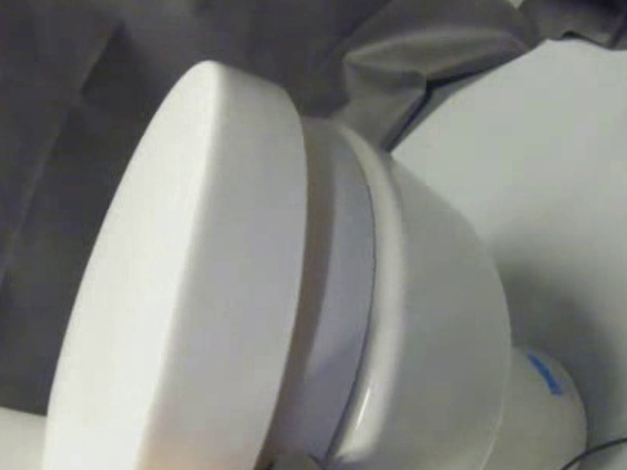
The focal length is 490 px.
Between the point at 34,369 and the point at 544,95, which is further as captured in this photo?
the point at 34,369

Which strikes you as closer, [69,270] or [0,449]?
[0,449]

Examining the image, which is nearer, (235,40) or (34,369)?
(235,40)

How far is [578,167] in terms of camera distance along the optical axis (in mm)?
508

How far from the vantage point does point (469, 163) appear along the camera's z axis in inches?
26.49

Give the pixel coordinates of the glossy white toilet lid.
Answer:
(180,334)

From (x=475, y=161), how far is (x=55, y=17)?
743 millimetres

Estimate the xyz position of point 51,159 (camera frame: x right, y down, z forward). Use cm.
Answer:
(-48.4, -17.8, 82.5)

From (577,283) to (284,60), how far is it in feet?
2.27

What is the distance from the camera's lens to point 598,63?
0.55m

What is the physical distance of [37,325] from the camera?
0.95 m

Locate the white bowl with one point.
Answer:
[425, 342]

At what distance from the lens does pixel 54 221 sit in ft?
2.89

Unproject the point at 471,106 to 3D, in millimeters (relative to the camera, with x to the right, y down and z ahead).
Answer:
(248, -240, 732)

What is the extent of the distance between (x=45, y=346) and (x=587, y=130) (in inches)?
44.94

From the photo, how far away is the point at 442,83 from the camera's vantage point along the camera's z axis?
33.08 inches

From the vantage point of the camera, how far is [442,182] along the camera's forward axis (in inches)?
27.65

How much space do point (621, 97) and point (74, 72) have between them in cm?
84.9

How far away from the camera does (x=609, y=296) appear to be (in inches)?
15.76
